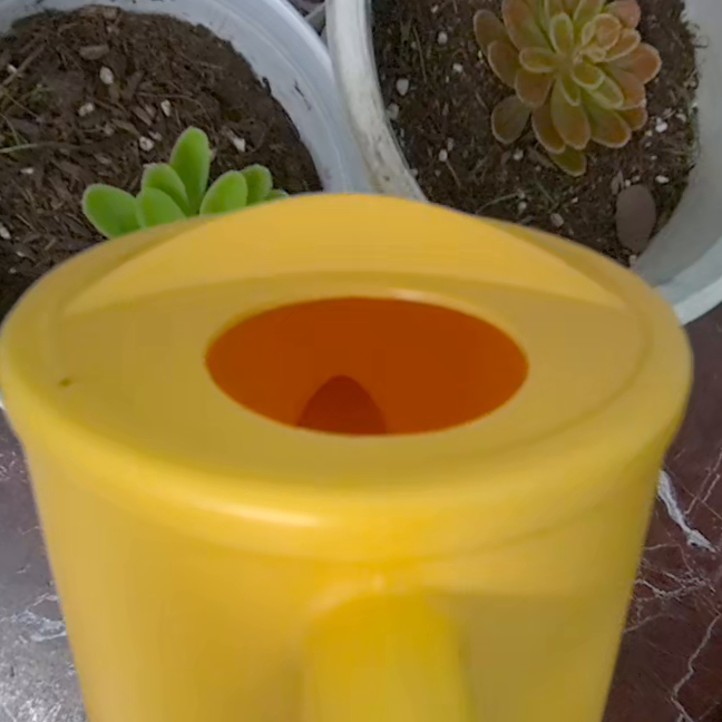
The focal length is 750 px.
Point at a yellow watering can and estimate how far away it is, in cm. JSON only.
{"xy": [418, 466], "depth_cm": 7.5}
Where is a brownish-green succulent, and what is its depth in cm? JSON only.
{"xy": [574, 62], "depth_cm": 24.1}
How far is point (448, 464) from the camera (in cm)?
7.6
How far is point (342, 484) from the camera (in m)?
0.07
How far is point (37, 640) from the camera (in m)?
0.32
